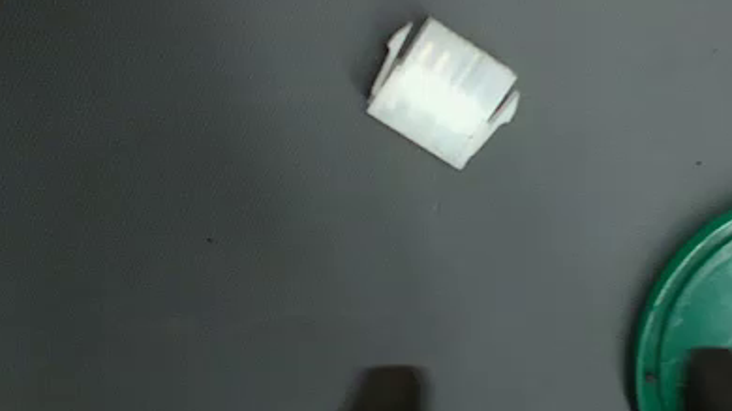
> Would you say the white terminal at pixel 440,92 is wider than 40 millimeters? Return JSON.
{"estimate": false}
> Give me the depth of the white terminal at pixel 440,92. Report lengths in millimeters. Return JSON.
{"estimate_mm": 241}
